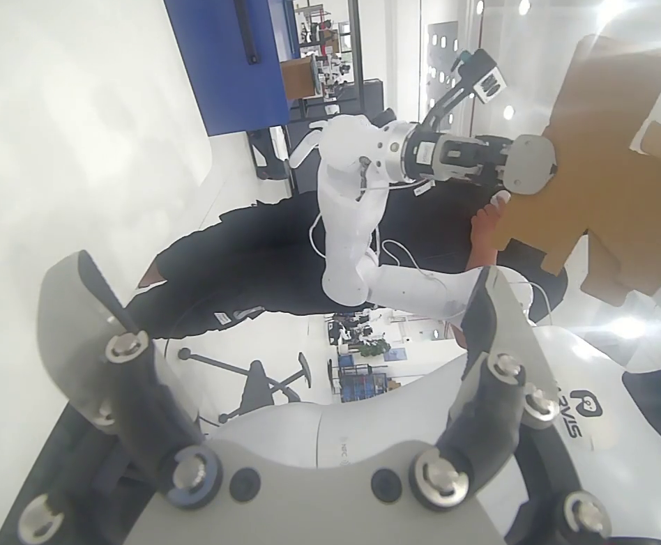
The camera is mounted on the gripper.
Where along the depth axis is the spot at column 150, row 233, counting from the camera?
42.4 cm.
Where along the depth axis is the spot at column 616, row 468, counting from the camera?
33.8 cm.
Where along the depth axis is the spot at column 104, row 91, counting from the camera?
34.9 cm.
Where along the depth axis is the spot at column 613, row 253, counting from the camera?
30.9 cm.
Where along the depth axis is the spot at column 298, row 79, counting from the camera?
77.6 cm.
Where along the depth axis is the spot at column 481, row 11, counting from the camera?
612.7 cm.
